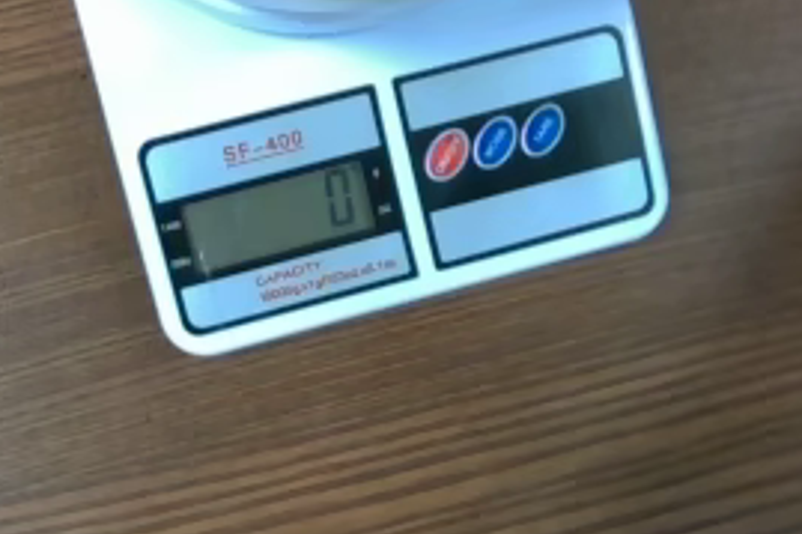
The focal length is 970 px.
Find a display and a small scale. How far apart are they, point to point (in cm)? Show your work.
Display: at (305, 210), depth ≈ 27.1 cm
Small scale: at (380, 165), depth ≈ 27.2 cm
Difference in the image plane ≈ 2.4 cm
Depth difference = 27.2 - 27.1 = 0.1 cm
Total distance = sqrt(difference in the image plane^2 + depth difference^2) = sqrt(2.4^2 + 0.1^2) = 2.4 cm
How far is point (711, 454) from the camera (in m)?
0.300
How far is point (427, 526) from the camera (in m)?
0.292
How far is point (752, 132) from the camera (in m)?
0.302
